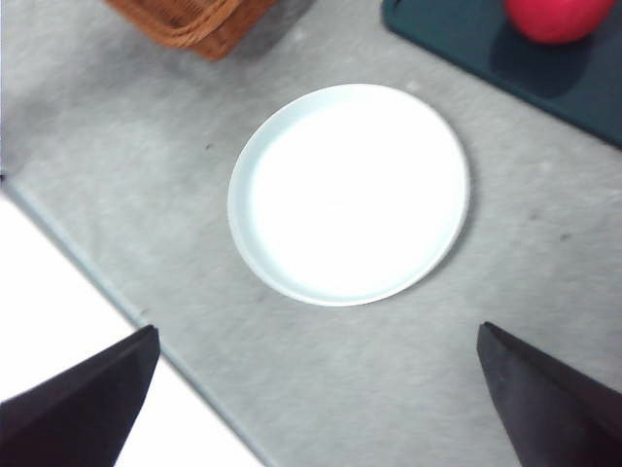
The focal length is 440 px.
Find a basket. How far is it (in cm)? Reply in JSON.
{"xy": [199, 20], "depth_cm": 37.3}
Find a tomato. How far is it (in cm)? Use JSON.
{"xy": [557, 18], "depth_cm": 31.5}
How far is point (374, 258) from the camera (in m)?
0.331
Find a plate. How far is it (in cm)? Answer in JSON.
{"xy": [348, 194], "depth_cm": 35.3}
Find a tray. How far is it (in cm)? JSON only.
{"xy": [505, 58], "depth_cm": 35.6}
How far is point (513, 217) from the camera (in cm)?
32.0
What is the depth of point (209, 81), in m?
0.429
